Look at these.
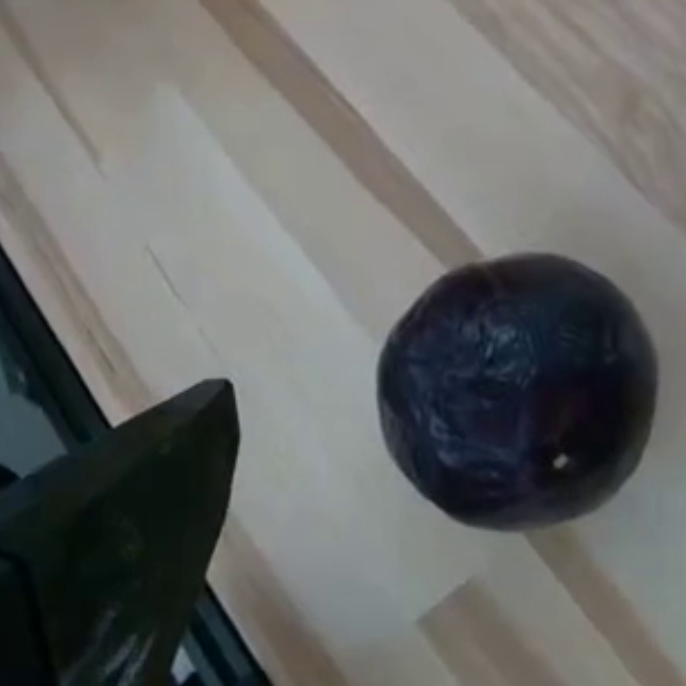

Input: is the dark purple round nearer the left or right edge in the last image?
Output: right
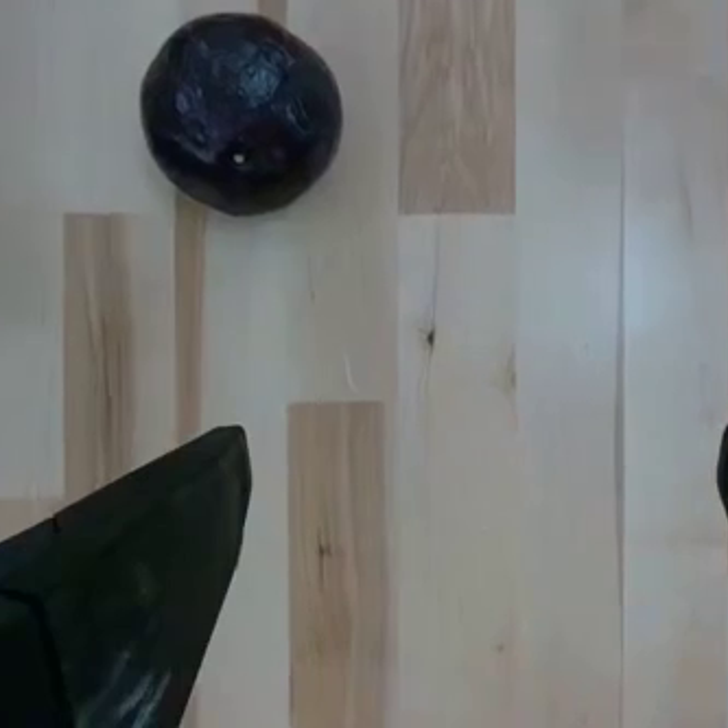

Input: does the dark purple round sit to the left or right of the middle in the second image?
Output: left
